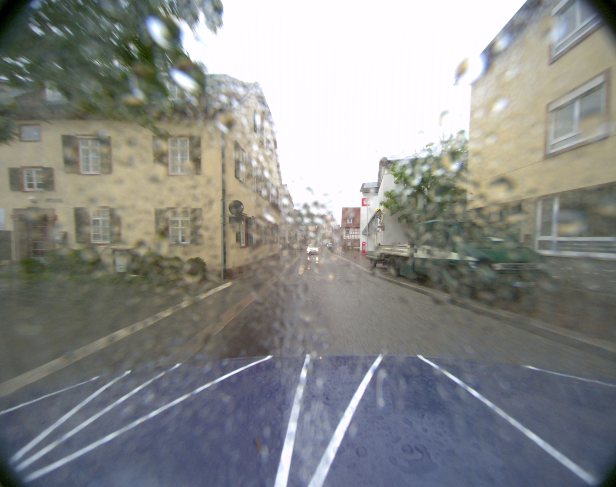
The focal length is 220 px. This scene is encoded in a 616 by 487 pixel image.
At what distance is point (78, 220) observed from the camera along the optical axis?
29.6 feet

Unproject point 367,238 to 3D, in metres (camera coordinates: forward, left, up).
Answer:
(27.66, -7.42, 0.97)

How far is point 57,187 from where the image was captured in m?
9.11

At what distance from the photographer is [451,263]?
19.4 ft

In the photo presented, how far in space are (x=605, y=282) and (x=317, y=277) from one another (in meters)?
9.20

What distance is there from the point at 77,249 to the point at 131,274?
4.28 metres

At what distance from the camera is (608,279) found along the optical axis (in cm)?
610

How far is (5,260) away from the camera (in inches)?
300

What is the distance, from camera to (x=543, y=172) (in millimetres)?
7773

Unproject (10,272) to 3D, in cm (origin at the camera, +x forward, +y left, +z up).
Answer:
(771, 1065, -95)

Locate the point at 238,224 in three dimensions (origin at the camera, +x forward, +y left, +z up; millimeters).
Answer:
(8347, 2723, 825)

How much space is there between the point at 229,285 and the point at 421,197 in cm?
1582

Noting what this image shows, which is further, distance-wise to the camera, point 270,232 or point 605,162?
point 270,232

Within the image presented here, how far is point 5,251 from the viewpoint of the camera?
7.60 metres

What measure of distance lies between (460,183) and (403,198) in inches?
266

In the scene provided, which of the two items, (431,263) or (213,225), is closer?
(431,263)

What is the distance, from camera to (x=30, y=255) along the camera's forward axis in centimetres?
951

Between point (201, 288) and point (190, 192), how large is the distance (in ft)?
13.1

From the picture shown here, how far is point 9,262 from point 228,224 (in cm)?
761

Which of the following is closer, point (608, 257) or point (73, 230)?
point (608, 257)

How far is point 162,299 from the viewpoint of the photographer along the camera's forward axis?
6341 millimetres

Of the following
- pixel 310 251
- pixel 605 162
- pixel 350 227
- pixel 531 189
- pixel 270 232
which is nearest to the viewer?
pixel 605 162

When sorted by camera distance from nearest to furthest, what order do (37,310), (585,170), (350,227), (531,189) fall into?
1. (37,310)
2. (585,170)
3. (531,189)
4. (350,227)
